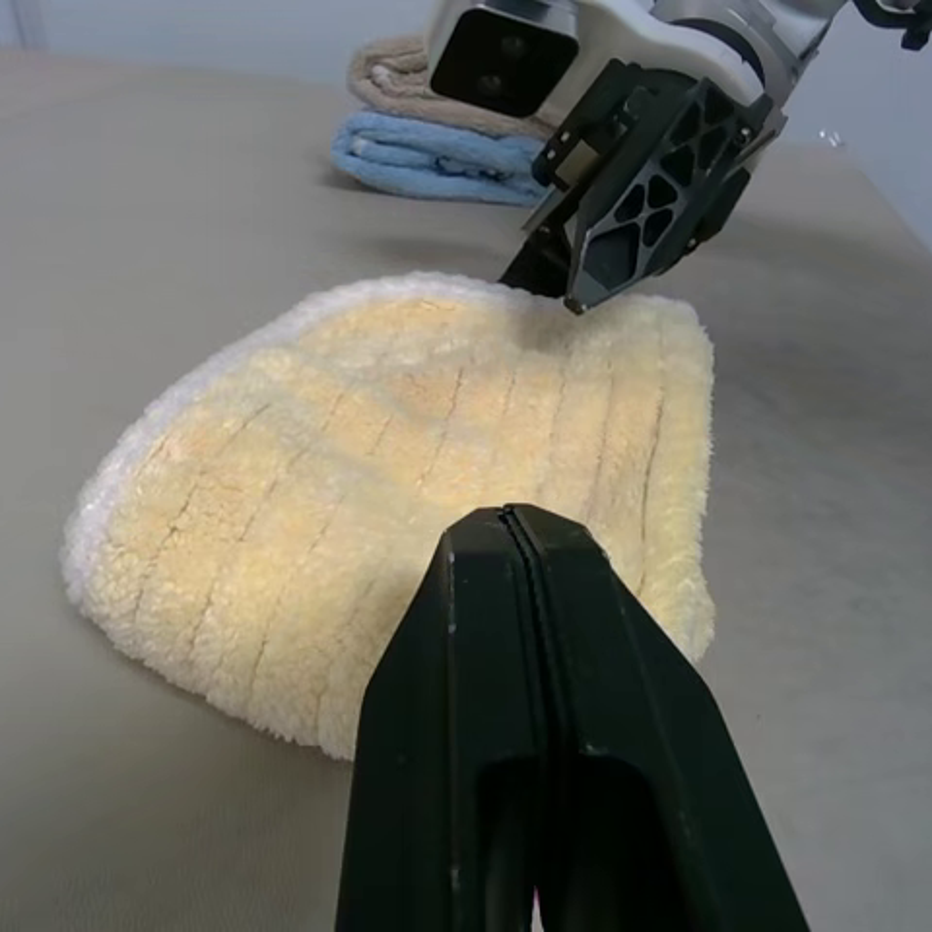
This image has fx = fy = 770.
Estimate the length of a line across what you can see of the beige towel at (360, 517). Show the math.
Real size ≈ 15.1 cm
Edges: (73, 598), (707, 420)
Apparent size = √((707 - 73)² + (598 - 420)²) = 659 px
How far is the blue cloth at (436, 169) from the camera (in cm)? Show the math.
Real size ≈ 3.6 cm
Edges: (432, 198), (444, 128)
Apparent size = √((444 - 432)² + (198 - 128)²) = 71 px
Distance = focal length × real size / apparent size = 770 × 3.6 / 71 = 39.0 cm
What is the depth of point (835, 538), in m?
0.20
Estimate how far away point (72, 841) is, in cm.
12.4
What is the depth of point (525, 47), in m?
0.23
